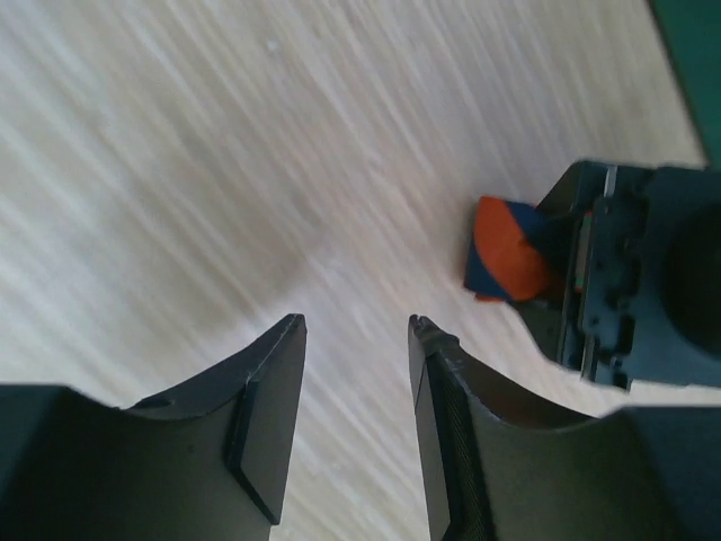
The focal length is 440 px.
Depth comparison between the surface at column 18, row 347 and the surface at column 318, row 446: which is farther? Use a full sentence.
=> Comparing the surface at column 18, row 347 with the surface at column 318, row 446, the object at greater depth is the surface at column 318, row 446.
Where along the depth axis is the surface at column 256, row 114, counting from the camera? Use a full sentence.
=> The surface at column 256, row 114 is at a depth of 0.186 metres.
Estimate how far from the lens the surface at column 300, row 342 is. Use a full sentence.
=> From where the picture was taken, the surface at column 300, row 342 is about 0.138 metres away.
